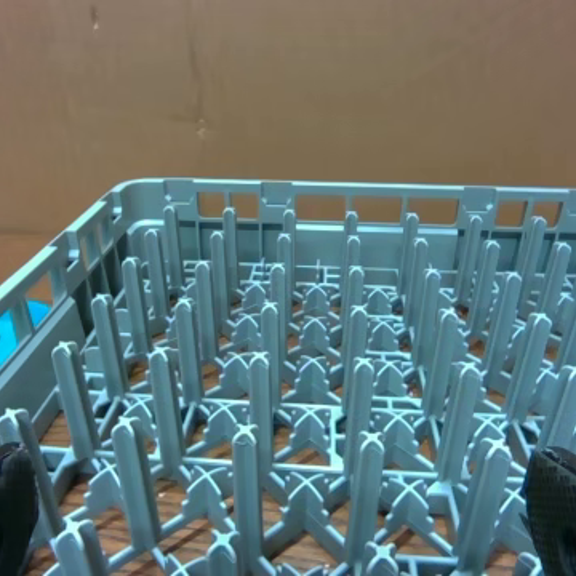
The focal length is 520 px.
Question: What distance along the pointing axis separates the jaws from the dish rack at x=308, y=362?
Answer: 23.4 cm.

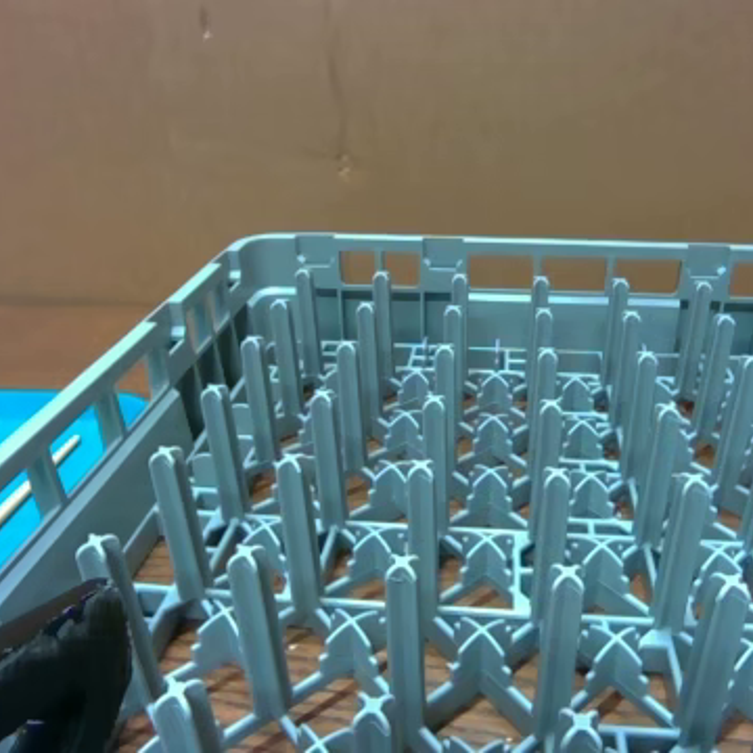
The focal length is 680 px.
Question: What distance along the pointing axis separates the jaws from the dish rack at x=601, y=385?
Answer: 35.0 cm.

